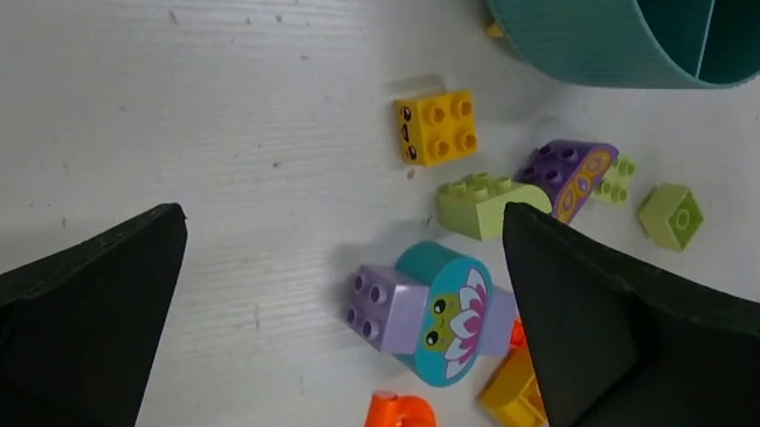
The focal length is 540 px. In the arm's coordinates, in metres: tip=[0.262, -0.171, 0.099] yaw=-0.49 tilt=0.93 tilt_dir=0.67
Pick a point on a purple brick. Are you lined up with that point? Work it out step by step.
Purple brick: at (386, 309)
Where the gripper would land, going straight down: (248, 183)
Gap right in the image ≈ 0.053 m
Gap up in the image ≈ -0.057 m
Image right, in the arm's axes = (cos(yaw), sin(yaw)) = (cos(-0.49), sin(-0.49)) = (0.882, -0.471)
Image up, in the arm's axes = (-sin(yaw), cos(yaw)) = (0.471, 0.882)
Move = gap right × image right + gap up × image up = 0.053 × (0.882, -0.471) + (-0.057) × (0.471, 0.882) = (0.020, -0.075) m
New position = tip + move = (0.262, -0.171) + (0.020, -0.075) = (0.282, -0.246) m
Distance to move = √(0.020² + (-0.075)²) = 0.078 m
Lined up (within 0.02 m)? 0.078 ≥ 0.02, so no
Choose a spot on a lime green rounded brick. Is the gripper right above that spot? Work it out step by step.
Lime green rounded brick: at (673, 218)
Where the gripper would land, going straight down: (248, 183)
Gap right in the image ≈ 0.275 m
Gap up in the image ≈ -0.038 m
Image right, in the arm's axes = (cos(yaw), sin(yaw)) = (cos(-0.49), sin(-0.49)) = (0.882, -0.471)
Image up, in the arm's axes = (-sin(yaw), cos(yaw)) = (0.471, 0.882)
Move = gap right × image right + gap up × image up = 0.275 × (0.882, -0.471) + (-0.038) × (0.471, 0.882) = (0.225, -0.163) m
New position = tip + move = (0.262, -0.171) + (0.225, -0.163) = (0.487, -0.334) m
Distance to move = √(0.225² + (-0.163)²) = 0.278 m
Lined up (within 0.02 m)? 0.278 ≥ 0.02, so no
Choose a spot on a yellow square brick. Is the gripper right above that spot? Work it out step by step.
Yellow square brick: at (434, 125)
Where the gripper would land, going straight down: (248, 183)
Gap right in the image ≈ 0.083 m
Gap up in the image ≈ 0.024 m
Image right, in the arm's axes = (cos(yaw), sin(yaw)) = (cos(-0.49), sin(-0.49)) = (0.882, -0.471)
Image up, in the arm's axes = (-sin(yaw), cos(yaw)) = (0.471, 0.882)
Move = gap right × image right + gap up × image up = 0.083 × (0.882, -0.471) + 0.024 × (0.471, 0.882) = (0.085, -0.018) m
New position = tip + move = (0.262, -0.171) + (0.085, -0.018) = (0.347, -0.189) m
Distance to move = √(0.085² + (-0.018)²) = 0.087 m
Lined up (within 0.02 m)? 0.087 ≥ 0.02, so no
